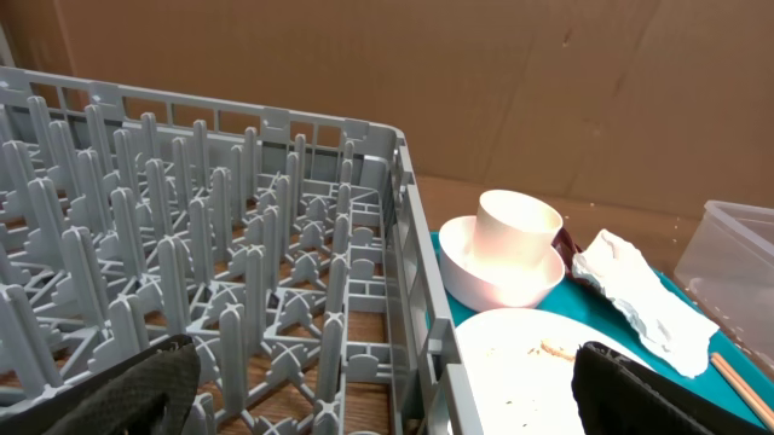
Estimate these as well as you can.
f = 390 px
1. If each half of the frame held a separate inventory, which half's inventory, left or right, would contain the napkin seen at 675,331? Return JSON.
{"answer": "right"}
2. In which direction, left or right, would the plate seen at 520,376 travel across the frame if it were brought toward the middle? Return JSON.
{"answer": "left"}
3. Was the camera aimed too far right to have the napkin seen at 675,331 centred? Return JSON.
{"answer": "no"}
